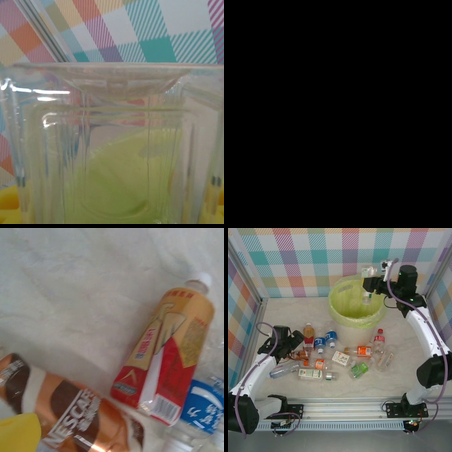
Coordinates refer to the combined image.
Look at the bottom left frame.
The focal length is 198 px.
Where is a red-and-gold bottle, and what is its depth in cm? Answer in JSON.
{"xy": [167, 360], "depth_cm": 18.2}
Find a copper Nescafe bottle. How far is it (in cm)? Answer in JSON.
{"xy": [64, 418], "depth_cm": 14.4}
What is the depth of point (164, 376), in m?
0.179
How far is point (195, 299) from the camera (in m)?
0.205
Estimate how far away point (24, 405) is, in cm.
14.4
